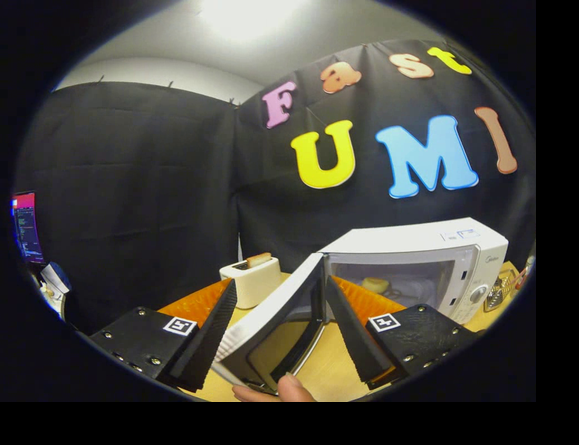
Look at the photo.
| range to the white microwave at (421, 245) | 231mm |
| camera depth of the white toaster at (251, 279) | 529mm |
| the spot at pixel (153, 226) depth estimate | 728mm |
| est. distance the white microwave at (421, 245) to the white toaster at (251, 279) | 483mm |
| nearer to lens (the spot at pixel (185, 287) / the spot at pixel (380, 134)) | the spot at pixel (380, 134) |
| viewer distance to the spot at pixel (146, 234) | 697mm |
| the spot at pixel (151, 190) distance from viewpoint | 746mm |
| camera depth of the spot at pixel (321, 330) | 317mm |
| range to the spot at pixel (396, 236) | 336mm |
